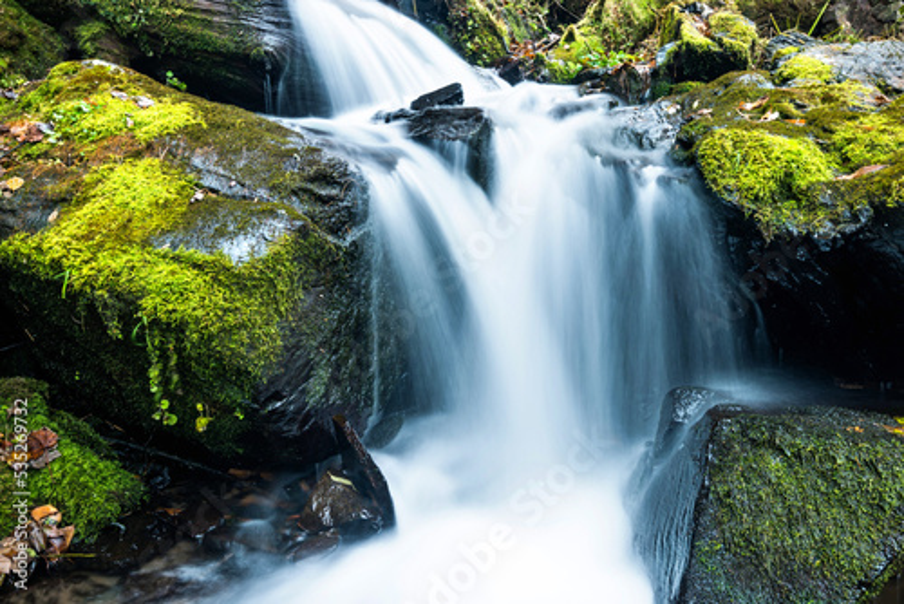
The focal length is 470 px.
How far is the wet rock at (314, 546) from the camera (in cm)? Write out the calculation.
Opposite edges: (287, 555), (341, 540)
Actual span ≈ 35.2 cm
Apparent span = √((341 - 287)² + (555 - 540)²) = 56 px
Distance from the camera = focal length × actual span / apparent span = 470 × 35.2 / 56 = 295.4 cm
